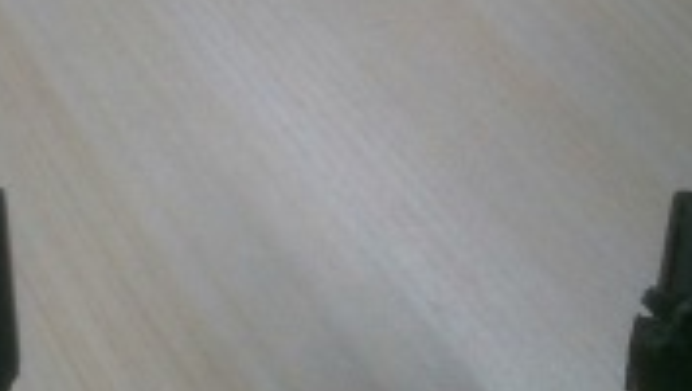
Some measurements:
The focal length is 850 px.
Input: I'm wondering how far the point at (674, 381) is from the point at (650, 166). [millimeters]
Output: About 73 millimeters, straight-line.
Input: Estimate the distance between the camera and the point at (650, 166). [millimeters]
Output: Depth: 163 millimeters.
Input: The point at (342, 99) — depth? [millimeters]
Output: Estimated at 169 millimeters.
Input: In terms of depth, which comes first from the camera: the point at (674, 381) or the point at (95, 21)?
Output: That's the point at (674, 381).
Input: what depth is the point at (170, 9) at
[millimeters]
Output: The point at (170, 9) sits about 177 millimeters away.
